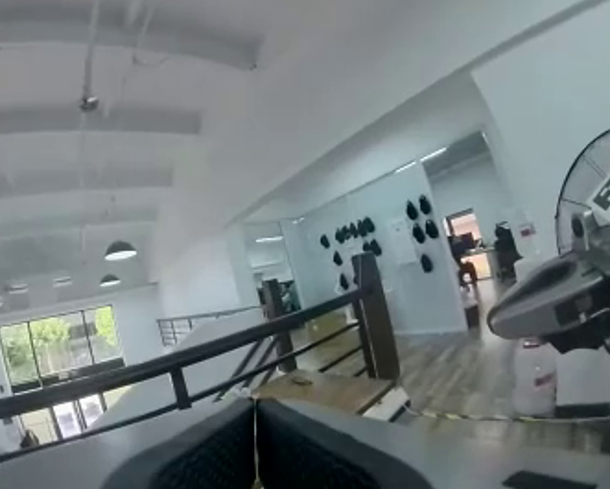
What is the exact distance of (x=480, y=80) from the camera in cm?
148.7

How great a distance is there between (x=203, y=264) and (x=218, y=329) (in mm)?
2129

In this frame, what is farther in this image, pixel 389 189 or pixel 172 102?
pixel 389 189

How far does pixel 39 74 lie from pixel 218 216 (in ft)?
9.171

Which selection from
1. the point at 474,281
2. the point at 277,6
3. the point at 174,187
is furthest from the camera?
the point at 474,281

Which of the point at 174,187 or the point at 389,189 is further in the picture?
the point at 174,187

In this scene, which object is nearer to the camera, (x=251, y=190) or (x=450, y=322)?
(x=251, y=190)

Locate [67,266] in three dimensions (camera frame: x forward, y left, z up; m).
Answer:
(4.629, 5.064, -0.415)

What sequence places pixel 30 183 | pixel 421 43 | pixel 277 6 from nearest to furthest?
pixel 421 43 → pixel 277 6 → pixel 30 183

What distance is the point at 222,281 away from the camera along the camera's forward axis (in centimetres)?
428.8

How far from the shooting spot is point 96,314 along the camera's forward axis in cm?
503.7

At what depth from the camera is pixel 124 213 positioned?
5097 millimetres

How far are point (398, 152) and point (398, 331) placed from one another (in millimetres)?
2614

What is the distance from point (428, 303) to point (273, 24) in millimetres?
3923

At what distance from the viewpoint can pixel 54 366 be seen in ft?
13.638

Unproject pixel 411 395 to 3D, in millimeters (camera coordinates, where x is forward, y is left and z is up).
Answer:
(2190, -957, -1269)

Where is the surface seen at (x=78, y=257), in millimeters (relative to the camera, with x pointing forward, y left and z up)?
(4800, 4875, -219)

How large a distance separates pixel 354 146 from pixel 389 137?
1.243ft

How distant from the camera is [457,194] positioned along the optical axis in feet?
20.776

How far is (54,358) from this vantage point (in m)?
4.195

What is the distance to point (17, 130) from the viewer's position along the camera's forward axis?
2057mm

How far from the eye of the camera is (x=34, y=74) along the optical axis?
1.759 meters

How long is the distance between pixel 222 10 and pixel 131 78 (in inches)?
49.78
